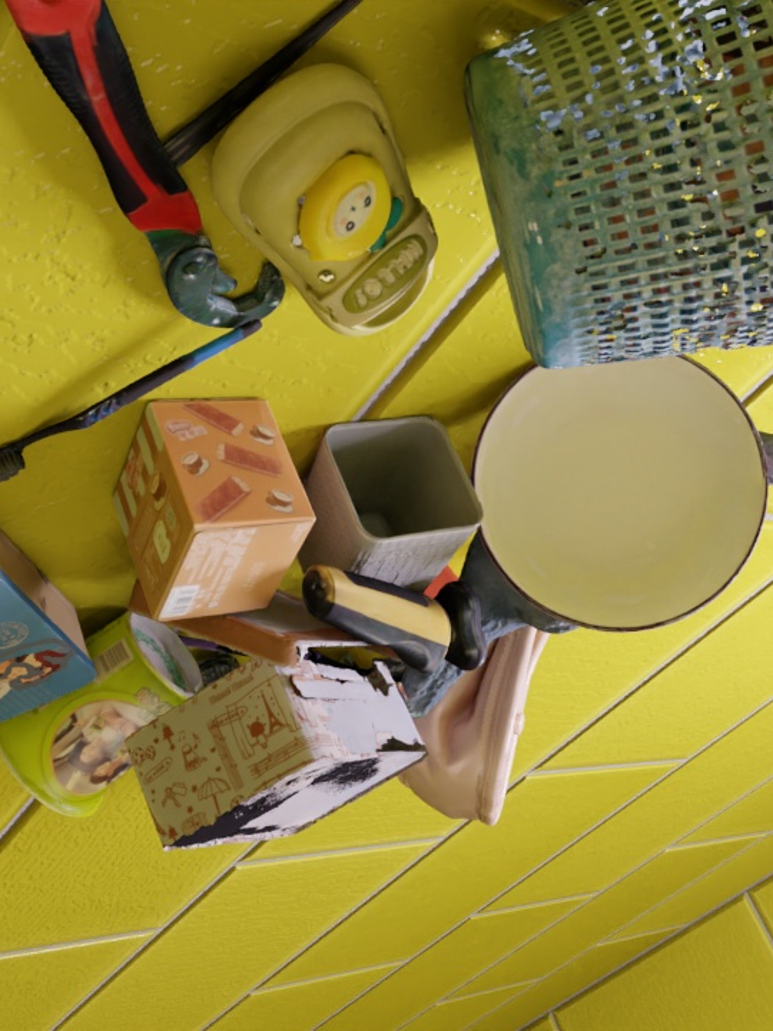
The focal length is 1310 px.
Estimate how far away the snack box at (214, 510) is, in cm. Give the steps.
Edge pixels: (211, 399), (211, 617)
Actual size ≈ 12.9 cm
Size in the image = 617 − 399 = 218 px
Depth = focal length × actual size / size in the image = 1310 × 12.9 / 218 = 77.5 cm
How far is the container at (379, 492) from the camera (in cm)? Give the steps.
Edge pixels: (310, 502), (478, 502)
Actual size ≈ 11.3 cm
Size in the image = 478 − 310 = 168 px
Depth = focal length × actual size / size in the image = 1310 × 11.3 / 168 = 88.1 cm
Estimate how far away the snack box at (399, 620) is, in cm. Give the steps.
Edge pixels: (328, 576), (453, 642)
Actual size ≈ 11.1 cm
Size in the image = √((453 − 328)² + (642 − 576)²) = 141 px
Depth = focal length × actual size / size in the image = 1310 × 11.1 / 141 = 103.1 cm
